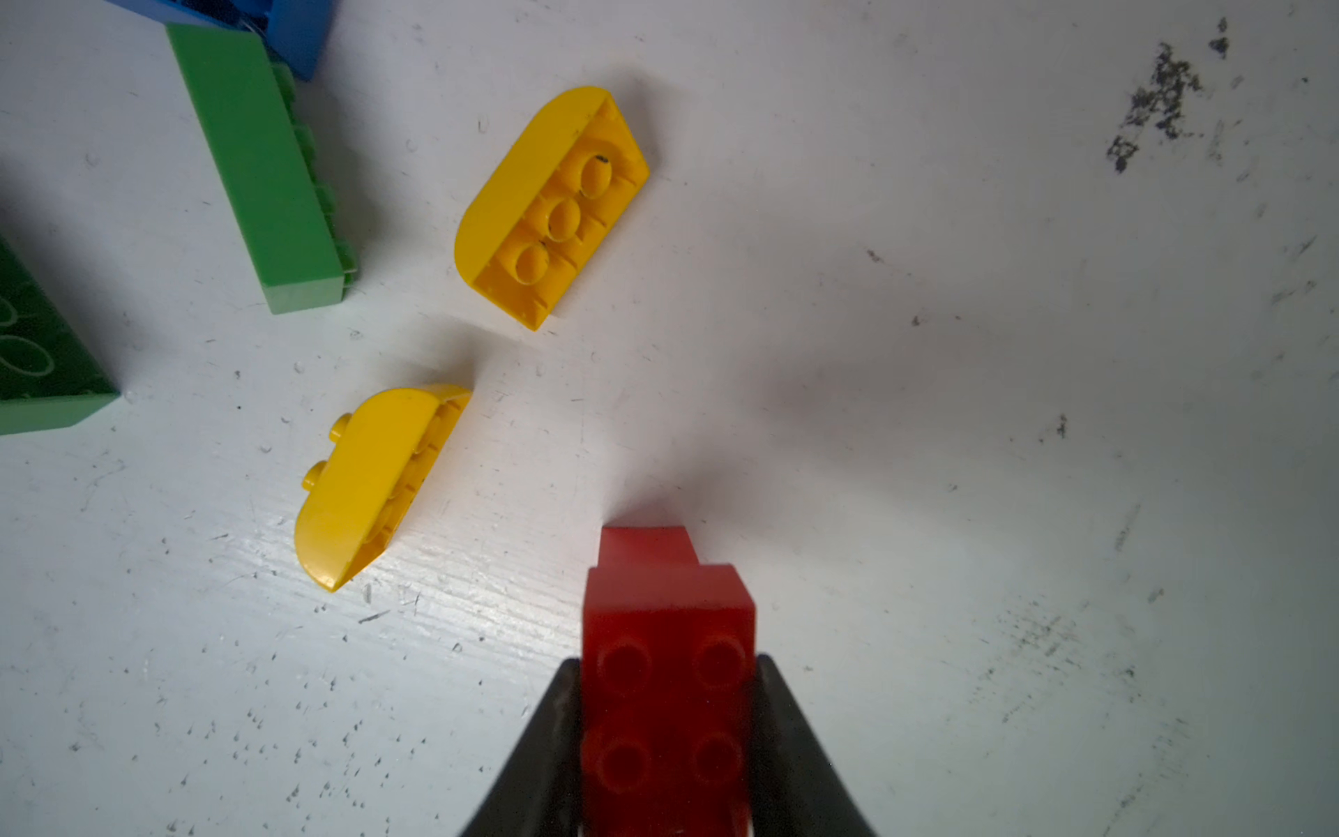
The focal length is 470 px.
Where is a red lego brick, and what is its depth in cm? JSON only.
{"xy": [667, 614], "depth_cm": 8.3}
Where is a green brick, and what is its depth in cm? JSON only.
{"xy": [262, 149], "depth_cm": 12.7}
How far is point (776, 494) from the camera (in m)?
0.18
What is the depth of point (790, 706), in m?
0.08
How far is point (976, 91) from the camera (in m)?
0.18
